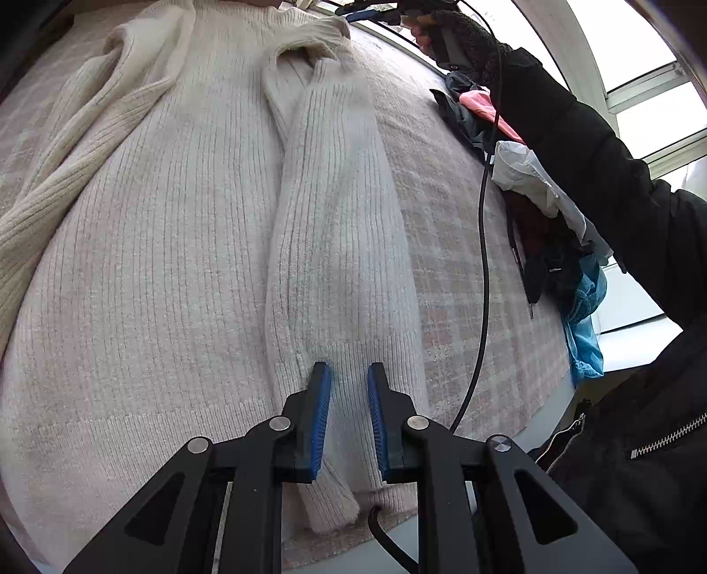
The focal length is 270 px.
**Determine whether the spot at pixel 482,170 is located at a distance greater than 80 cm from the camera. Format: JSON**
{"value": false}

**The spot at pixel 510,221 — depth (centimetres)? A rough figure will do. Format: JSON**
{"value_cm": 34}

**Of the spot at pixel 135,343 and the spot at pixel 203,220, which one is farther from the camera? Format: JSON**
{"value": "spot at pixel 203,220"}

**Give the depth of the spot at pixel 220,337 relative to the camera. I need it in centimetres. A rough figure will do. Format: JSON**
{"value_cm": 11}

**Give the 3D distance separating the spot at pixel 522,293 and the spot at pixel 135,343. I need it in centimetres. A rough figure will do. Format: JSON**
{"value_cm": 39}

**I'm trying to tell which is farther from the camera, the spot at pixel 433,262 or the spot at pixel 522,293. Format: JSON**
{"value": "spot at pixel 522,293"}

